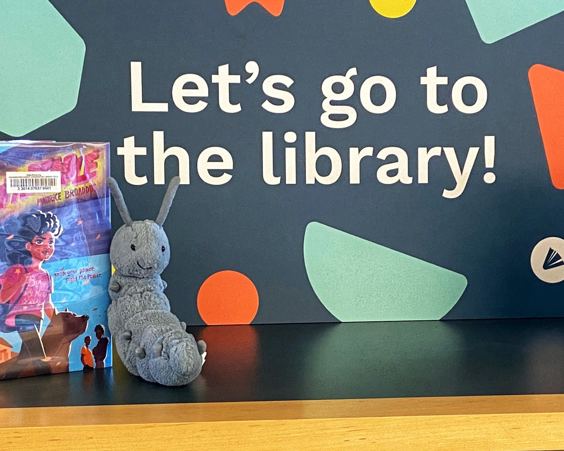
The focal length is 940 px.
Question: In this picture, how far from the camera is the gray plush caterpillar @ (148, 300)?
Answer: It's roughly 88.0 cm from the lens.

